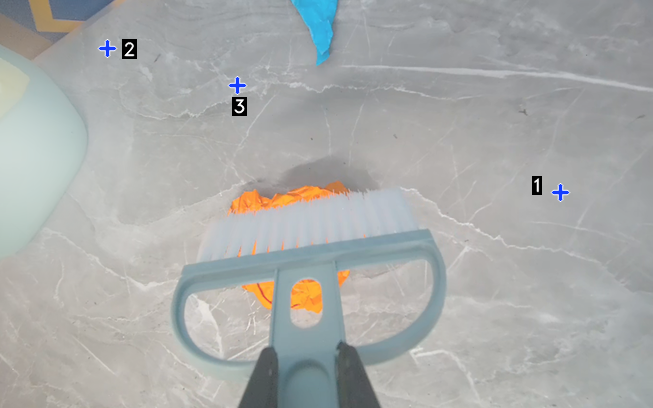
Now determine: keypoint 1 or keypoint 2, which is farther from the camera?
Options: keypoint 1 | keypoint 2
keypoint 2

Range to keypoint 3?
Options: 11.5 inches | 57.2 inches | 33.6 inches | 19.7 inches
11.5 inches

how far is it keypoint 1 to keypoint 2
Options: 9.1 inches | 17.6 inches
17.6 inches

